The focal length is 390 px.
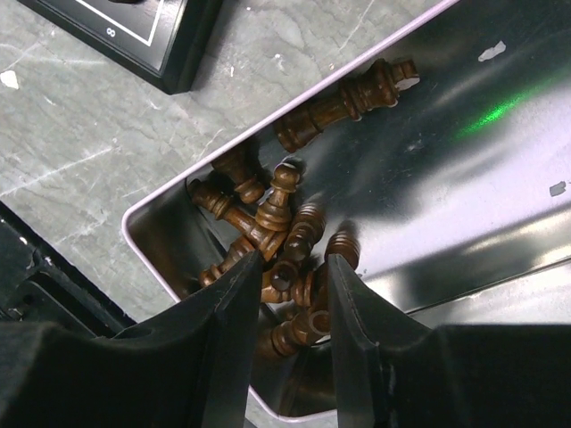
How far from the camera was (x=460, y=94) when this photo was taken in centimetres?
13.9

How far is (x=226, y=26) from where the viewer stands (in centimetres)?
15.4

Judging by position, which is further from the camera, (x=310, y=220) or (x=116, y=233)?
(x=116, y=233)

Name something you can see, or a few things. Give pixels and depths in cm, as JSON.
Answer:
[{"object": "silver tin", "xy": [502, 160], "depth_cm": 14.5}]

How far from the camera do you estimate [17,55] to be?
0.187 meters

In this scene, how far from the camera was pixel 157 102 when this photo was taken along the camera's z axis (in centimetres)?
17.7

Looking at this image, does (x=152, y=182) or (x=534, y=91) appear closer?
(x=534, y=91)

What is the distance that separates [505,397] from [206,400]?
0.054 metres

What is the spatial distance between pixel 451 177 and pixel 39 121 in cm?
19.9

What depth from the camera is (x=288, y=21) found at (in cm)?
14.7

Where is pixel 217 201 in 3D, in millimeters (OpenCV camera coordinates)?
(-29, -5, 170)

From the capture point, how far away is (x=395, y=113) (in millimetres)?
148

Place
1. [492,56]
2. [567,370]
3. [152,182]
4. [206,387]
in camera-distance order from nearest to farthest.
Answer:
[567,370], [206,387], [492,56], [152,182]

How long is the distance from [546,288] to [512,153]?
0.206ft

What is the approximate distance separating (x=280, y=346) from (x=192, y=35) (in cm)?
14.2

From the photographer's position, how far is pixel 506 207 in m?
0.152

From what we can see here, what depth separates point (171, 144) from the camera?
185mm

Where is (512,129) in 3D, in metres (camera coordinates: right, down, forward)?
(0.085, -0.032, 0.139)
